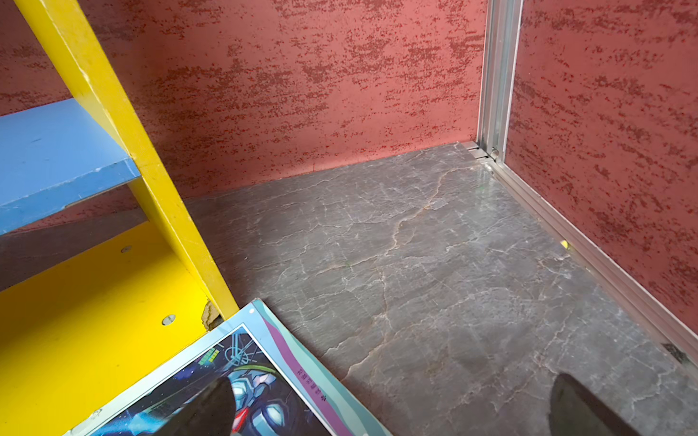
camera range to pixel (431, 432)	0.188 m
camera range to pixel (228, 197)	0.434 m
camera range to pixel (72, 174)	0.190 m
